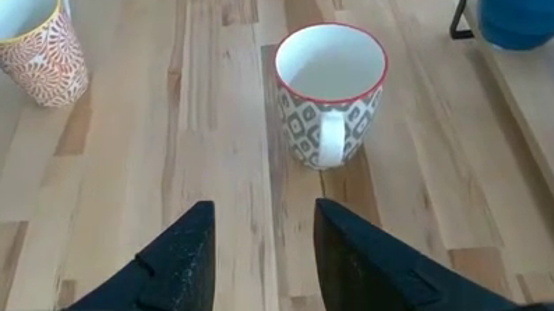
- Listing the orange-patterned mug at (14, 7) and the grey-patterned white mug at (331, 62) by position from left to right, someone accidentally reversed the order. Which ended up first, the grey-patterned white mug at (331, 62) or the orange-patterned mug at (14, 7)?
- The grey-patterned white mug
- When shrinking the frame from the left edge only, which survives the crop longest, the orange-patterned mug at (14, 7) or the grey-patterned white mug at (331, 62)?
- The grey-patterned white mug
